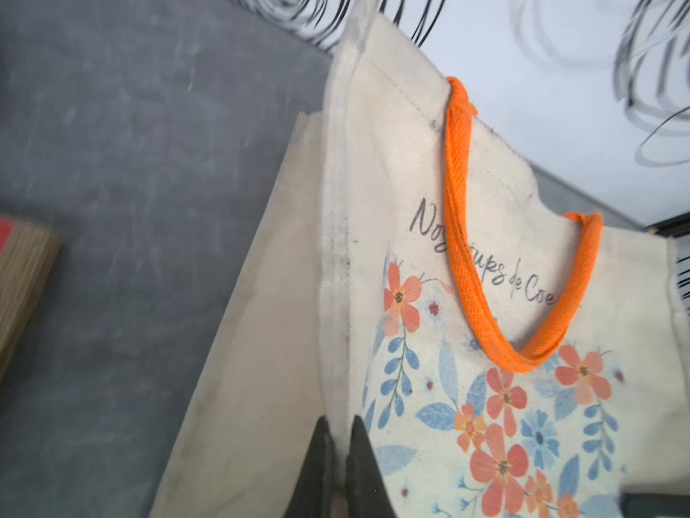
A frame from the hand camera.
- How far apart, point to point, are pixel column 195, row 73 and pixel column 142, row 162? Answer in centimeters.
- 8.6 centimeters
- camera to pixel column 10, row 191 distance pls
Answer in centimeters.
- 14.9 centimeters
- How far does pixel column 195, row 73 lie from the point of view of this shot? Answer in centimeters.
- 22.2 centimeters
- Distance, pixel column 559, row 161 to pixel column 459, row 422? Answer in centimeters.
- 45.2 centimeters
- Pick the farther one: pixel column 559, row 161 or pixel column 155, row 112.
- Pixel column 559, row 161
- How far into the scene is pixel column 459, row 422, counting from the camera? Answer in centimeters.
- 17.7 centimeters
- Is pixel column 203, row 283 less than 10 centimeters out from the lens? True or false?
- False
